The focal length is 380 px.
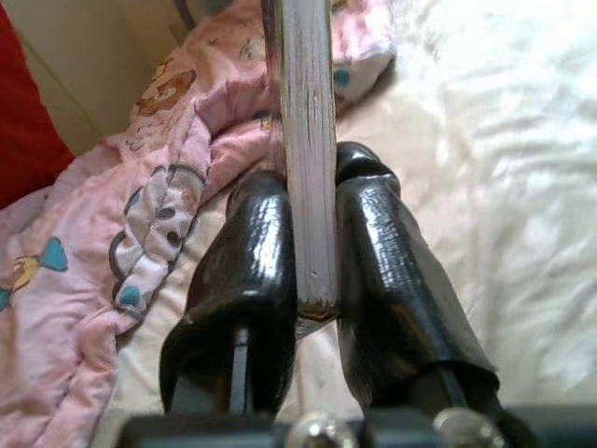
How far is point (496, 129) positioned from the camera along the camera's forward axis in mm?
435

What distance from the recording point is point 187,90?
80.4 cm

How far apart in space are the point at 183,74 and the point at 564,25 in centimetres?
74.8

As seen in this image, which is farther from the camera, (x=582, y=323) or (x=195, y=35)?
(x=195, y=35)

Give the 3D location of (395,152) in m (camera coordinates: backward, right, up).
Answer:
(-0.466, 0.125, 0.085)

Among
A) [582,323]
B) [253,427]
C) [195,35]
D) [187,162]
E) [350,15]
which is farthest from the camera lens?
[195,35]

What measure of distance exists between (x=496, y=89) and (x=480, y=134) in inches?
3.96

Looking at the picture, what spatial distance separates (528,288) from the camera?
293 mm

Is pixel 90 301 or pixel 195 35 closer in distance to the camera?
pixel 90 301

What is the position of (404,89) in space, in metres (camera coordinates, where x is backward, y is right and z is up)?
(-0.565, 0.166, 0.200)

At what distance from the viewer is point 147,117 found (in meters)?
0.795

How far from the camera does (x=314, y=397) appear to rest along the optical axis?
281 mm

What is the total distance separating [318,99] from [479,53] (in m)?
0.607

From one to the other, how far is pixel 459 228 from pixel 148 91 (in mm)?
835

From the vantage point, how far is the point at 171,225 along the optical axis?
456mm

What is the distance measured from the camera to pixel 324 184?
0.240 feet

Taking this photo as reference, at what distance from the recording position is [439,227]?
0.362 m

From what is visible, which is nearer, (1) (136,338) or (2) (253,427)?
(2) (253,427)

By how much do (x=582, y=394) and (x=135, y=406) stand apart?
342mm

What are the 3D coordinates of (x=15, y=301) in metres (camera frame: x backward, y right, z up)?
(-0.389, -0.292, -0.084)

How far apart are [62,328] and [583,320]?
0.452 metres

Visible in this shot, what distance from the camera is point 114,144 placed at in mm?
755

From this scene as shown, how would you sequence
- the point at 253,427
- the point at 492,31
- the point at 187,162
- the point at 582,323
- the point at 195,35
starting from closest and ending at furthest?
1. the point at 253,427
2. the point at 582,323
3. the point at 187,162
4. the point at 492,31
5. the point at 195,35
